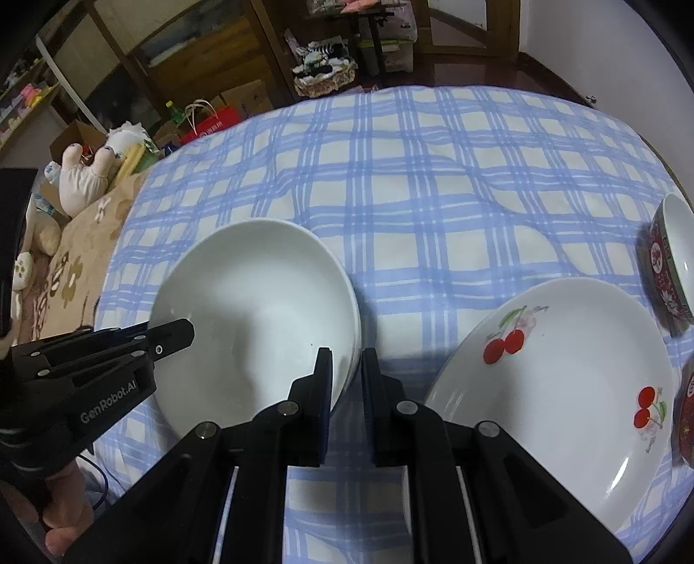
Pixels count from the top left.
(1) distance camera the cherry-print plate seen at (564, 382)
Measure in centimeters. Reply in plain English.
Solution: Approximately 11.3 cm.
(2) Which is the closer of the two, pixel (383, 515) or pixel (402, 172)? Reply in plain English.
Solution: Should be pixel (383, 515).
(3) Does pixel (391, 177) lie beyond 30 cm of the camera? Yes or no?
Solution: no
